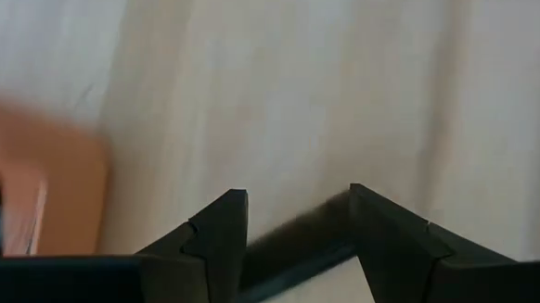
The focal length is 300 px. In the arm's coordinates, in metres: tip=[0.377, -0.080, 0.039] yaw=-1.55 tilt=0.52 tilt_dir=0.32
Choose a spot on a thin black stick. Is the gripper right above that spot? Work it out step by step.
Thin black stick: pixel (294, 245)
Where the gripper would land: (304, 192)
Offset right in the image ≈ -0.006 m
Offset up in the image ≈ -0.027 m
Image right, in the arm's axes = (cos(yaw), sin(yaw)) = (cos(-1.55), sin(-1.55)) = (0.021, -1.000)
Image up, in the arm's axes = (-sin(yaw), cos(yaw)) = (1.000, 0.021)
Move = offset right × image right + offset up × image up = -0.006 × (0.021, -1.000) + (-0.027) × (1.000, 0.021) = (-0.027, 0.005) m
Goal = tip + move = (0.377, -0.080) + (-0.027, 0.005) = (0.350, -0.075) m
Length of the move = √((-0.027)² + 0.005²) = 0.027 m
Lined up (within 0.02 m)? 0.027 ≥ 0.02, so no
